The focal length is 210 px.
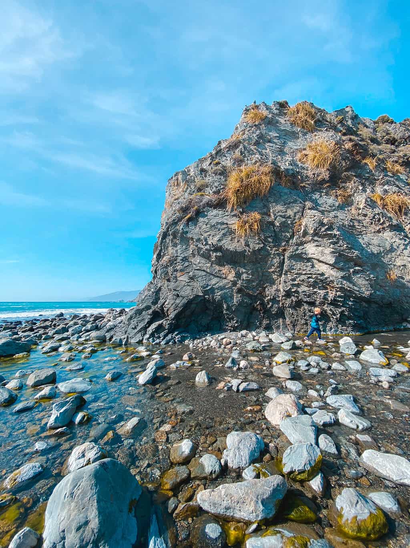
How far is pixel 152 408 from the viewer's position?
187 inches

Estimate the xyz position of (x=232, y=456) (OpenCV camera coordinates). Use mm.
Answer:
(397, 2638, 3064)

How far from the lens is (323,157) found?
11406 mm

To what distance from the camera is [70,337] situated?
44.7ft

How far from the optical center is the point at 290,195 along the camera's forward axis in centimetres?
1115

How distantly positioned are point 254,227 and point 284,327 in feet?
18.0

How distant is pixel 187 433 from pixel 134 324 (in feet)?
28.8

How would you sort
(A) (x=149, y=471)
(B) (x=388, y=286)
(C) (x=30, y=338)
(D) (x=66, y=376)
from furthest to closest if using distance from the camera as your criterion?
(C) (x=30, y=338) > (B) (x=388, y=286) > (D) (x=66, y=376) > (A) (x=149, y=471)

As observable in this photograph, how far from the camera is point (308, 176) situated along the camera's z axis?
11555 mm

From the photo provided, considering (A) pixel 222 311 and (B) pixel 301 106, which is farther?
(B) pixel 301 106

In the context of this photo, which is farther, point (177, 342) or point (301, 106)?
point (301, 106)

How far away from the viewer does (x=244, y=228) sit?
11.0 meters

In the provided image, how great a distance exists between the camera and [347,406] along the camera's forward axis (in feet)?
13.9

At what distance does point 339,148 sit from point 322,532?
14569mm

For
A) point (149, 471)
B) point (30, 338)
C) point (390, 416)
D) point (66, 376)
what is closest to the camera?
point (149, 471)

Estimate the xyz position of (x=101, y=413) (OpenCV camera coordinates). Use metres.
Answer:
(-2.23, 3.01, 4.58)

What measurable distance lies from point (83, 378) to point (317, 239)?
1085 cm

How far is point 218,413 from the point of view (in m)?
4.36

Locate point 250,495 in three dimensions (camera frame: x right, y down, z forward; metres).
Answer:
(0.49, 2.38, 2.28)

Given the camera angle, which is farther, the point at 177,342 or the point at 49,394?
the point at 177,342

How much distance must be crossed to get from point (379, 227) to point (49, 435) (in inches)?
564

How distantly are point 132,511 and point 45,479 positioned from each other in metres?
1.55

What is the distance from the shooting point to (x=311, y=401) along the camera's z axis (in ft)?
15.2
